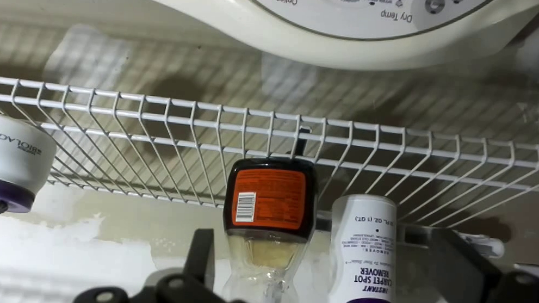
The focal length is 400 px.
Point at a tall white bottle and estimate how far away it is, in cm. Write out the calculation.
Pixel: (363, 234)
Endpoints: (333, 261), (394, 264)
Span in the image = √((394 − 333)² + (264 − 261)²) = 61 px
Actual span ≈ 7.0 cm
Distance = focal length × actual span / span in the image = 400 × 7.0 / 61 = 45.9 cm
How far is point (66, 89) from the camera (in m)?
0.397
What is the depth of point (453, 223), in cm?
67.4
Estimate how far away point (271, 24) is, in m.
0.479
